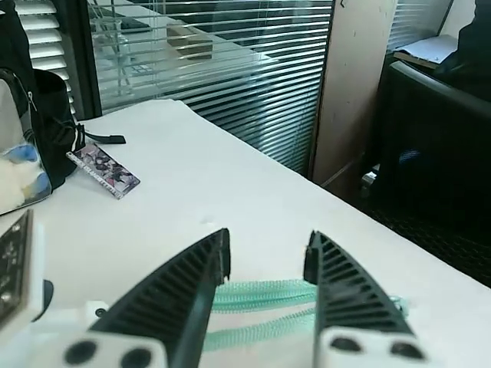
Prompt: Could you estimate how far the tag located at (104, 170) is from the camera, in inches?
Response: 20.7in

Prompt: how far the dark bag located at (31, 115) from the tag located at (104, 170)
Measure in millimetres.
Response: 129mm

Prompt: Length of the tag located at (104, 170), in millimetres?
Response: 101mm

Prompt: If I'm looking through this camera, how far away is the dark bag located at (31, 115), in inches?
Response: 16.7in

